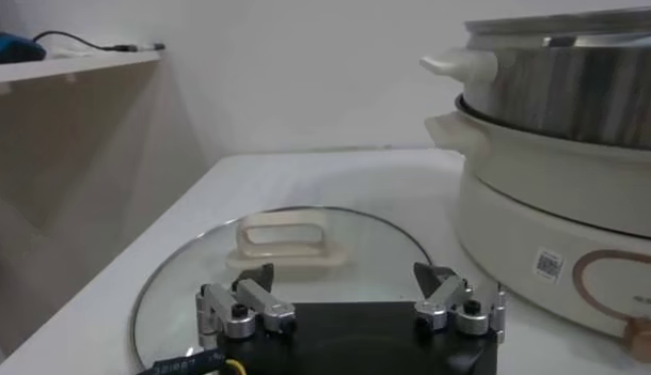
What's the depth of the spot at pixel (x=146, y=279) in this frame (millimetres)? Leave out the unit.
369
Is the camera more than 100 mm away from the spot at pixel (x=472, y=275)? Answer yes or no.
yes
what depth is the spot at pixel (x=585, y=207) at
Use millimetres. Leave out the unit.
232
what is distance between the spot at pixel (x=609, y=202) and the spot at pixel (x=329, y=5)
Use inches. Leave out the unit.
20.2
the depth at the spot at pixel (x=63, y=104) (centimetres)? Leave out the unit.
68.2
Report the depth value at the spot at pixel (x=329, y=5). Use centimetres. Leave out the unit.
58.7
